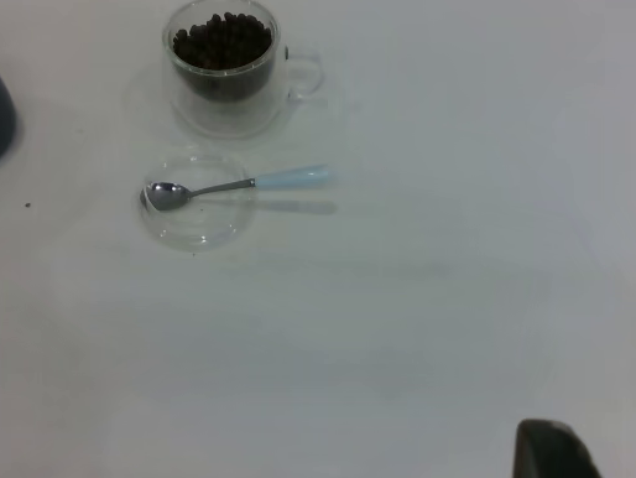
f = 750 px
Point (481, 446) closer than point (449, 108)? Answer: Yes.
Point (455, 224) closer than point (98, 469)? Answer: No.
Point (269, 338) closer than point (468, 175)? Answer: Yes.
Point (455, 224) to point (269, 338), how far? Answer: Approx. 16.9 cm.
